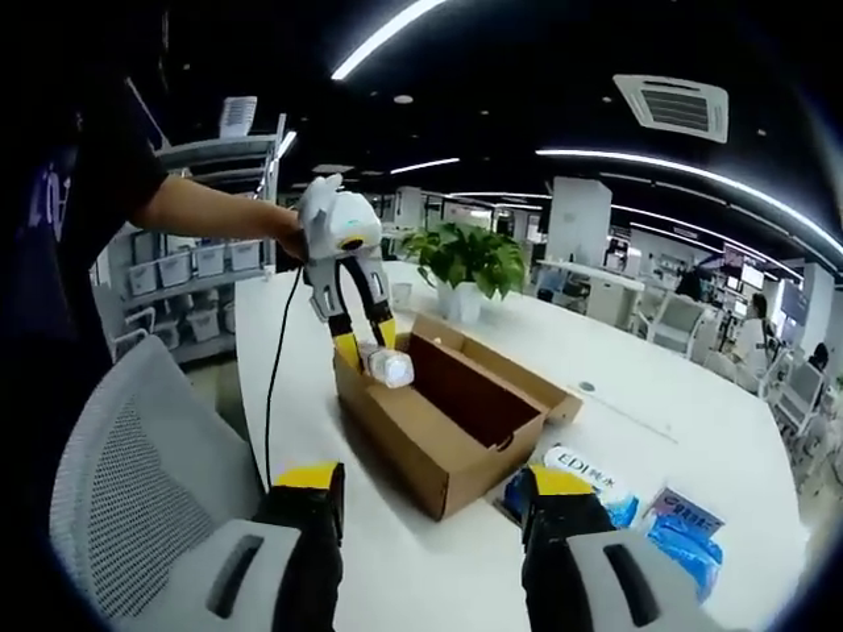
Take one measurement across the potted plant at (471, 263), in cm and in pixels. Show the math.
True size ≈ 24.0 cm
Opposite edges: (447, 223), (491, 297)
Apparent size = √((491 - 447)² + (297 - 223)²) = 86 px
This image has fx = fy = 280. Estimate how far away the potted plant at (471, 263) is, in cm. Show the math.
Distance = focal length · true size / apparent size = 280 · 24.0 / 86 = 78.1 cm
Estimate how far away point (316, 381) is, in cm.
48.7
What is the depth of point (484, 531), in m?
0.244
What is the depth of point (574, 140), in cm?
294.4
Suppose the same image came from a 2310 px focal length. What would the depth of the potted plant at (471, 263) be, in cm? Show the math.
Distance = focal length · true size / apparent size = 2310 · 24.0 / 86 = 644.7 cm
